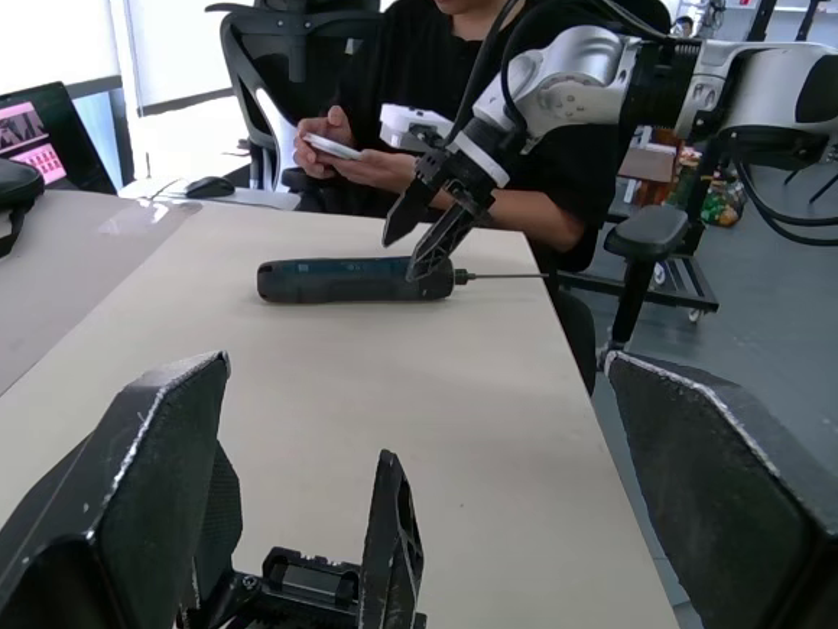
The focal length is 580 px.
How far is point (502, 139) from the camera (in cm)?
44.3
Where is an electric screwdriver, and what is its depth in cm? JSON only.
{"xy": [320, 279], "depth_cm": 47.5}
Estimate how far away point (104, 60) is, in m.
1.251
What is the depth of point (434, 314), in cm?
48.5
